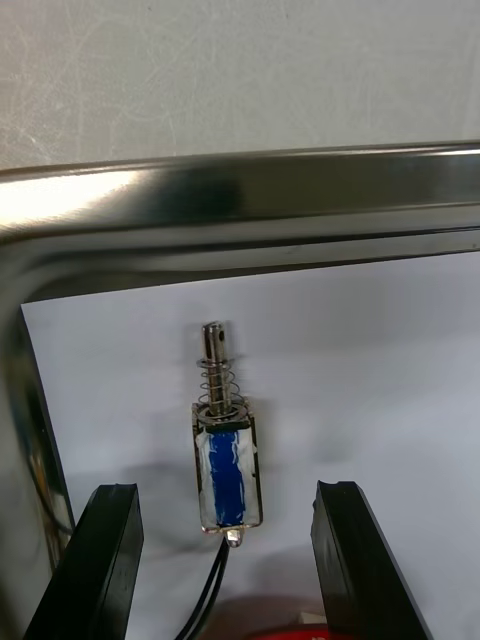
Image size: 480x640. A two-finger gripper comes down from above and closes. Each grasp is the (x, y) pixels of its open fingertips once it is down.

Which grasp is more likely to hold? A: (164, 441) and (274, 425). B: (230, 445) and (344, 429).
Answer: A

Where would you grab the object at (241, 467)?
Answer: [[146, 436], [289, 410]]

